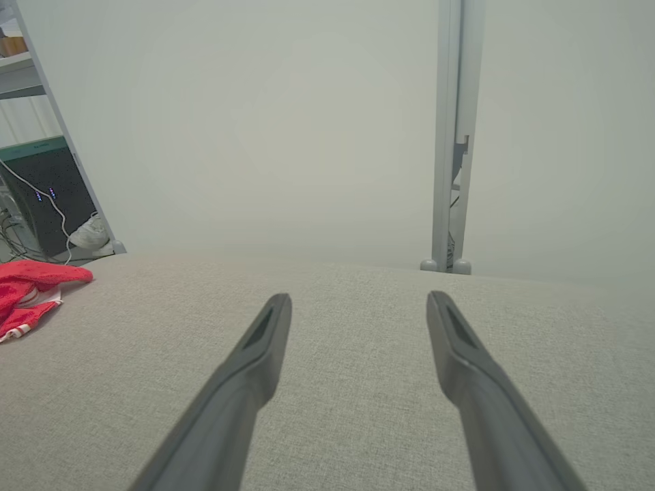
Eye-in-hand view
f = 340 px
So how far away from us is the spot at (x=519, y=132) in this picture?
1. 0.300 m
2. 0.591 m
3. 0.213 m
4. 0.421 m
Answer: 2.
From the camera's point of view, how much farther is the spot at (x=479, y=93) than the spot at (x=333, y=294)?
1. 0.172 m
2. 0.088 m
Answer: 1.
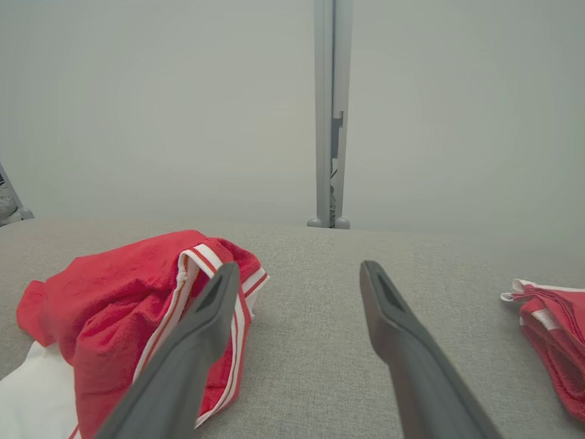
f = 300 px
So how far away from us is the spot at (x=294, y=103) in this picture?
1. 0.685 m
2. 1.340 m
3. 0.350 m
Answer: 1.
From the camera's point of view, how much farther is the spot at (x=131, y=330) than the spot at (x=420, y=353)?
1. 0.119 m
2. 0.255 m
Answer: 1.
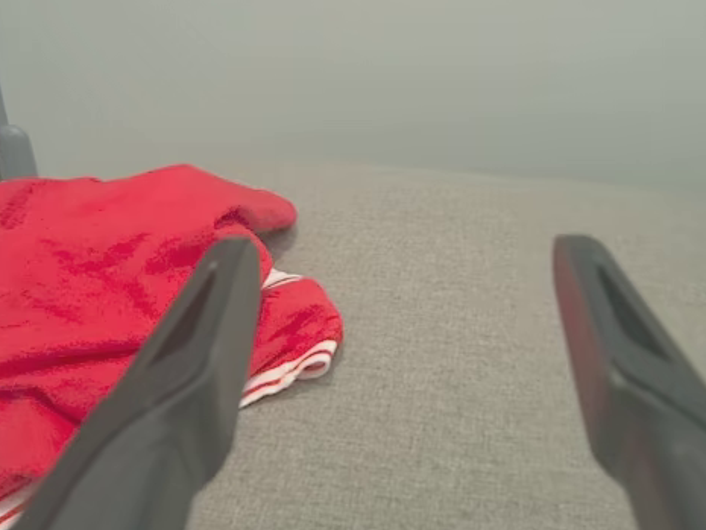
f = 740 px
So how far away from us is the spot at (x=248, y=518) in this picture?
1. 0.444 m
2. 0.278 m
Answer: 2.
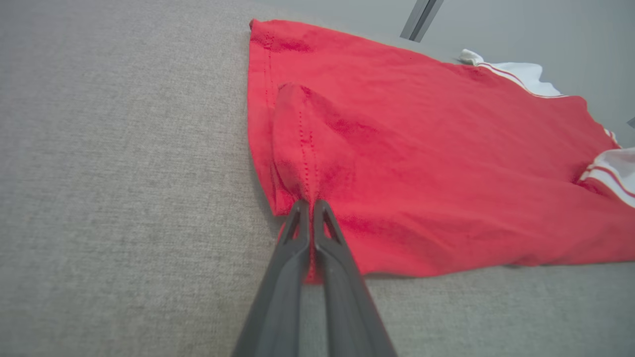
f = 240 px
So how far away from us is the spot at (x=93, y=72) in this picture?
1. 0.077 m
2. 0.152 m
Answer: 2.
